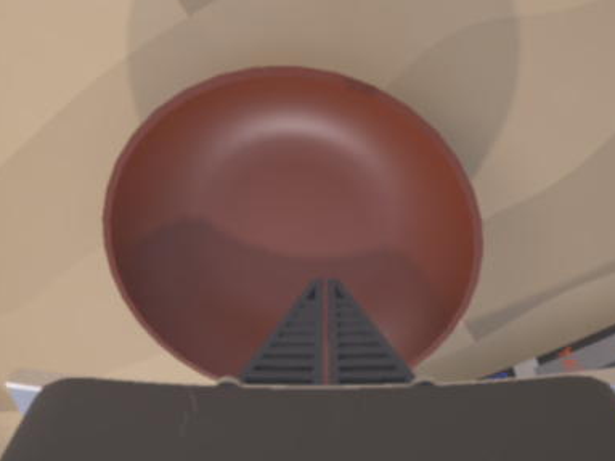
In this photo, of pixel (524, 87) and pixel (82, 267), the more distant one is pixel (82, 267).
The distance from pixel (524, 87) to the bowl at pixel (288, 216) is 9.4 cm.
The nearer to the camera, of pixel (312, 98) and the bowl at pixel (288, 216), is pixel (312, 98).
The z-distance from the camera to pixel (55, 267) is 20.9 cm.
